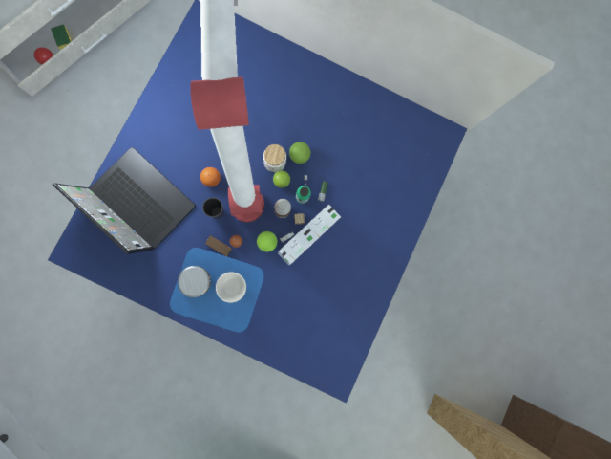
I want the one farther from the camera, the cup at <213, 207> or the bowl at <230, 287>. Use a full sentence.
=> Between the bowl at <230, 287> and the cup at <213, 207>, the one that lies farther from the camera is the cup.
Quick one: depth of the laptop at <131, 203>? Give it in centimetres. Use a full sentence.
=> The distance from the camera to the laptop at <131, 203> is 141 centimetres.
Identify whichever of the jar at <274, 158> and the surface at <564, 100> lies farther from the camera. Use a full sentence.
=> Of the jar at <274, 158> and the surface at <564, 100>, the camera is farther from the surface at <564, 100>.
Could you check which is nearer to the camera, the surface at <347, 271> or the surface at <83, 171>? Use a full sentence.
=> Weighing the surface at <347, 271> against the surface at <83, 171> for camera distance, the nearer is the surface at <347, 271>.
